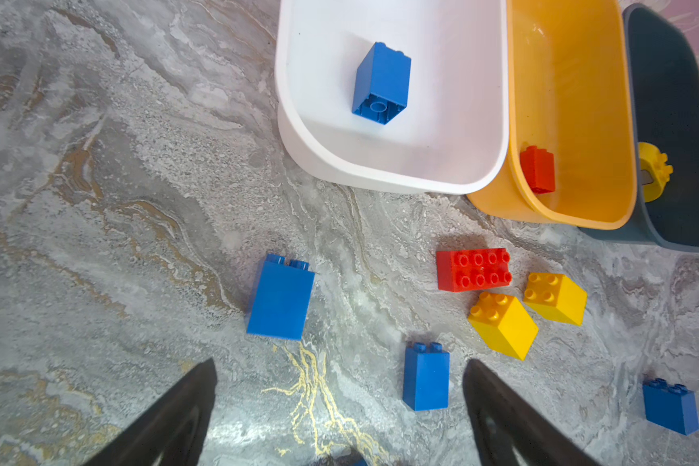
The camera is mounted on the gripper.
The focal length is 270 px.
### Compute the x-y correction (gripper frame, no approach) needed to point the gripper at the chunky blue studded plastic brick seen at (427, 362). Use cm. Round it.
It's 7 cm right and 10 cm down in the gripper's frame.

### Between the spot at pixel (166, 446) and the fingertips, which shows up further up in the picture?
In the picture, the fingertips appear further up.

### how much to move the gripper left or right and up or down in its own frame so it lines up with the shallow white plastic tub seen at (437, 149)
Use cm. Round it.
The sideways and vertical offset from the gripper's axis to the shallow white plastic tub seen at (437, 149) is 9 cm right and 3 cm up.

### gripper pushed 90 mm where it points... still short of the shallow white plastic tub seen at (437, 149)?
Yes.

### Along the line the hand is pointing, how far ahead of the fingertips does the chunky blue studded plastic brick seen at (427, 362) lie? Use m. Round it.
Approx. 0.08 m.

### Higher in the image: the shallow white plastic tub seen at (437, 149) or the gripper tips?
The shallow white plastic tub seen at (437, 149) is higher in the image.

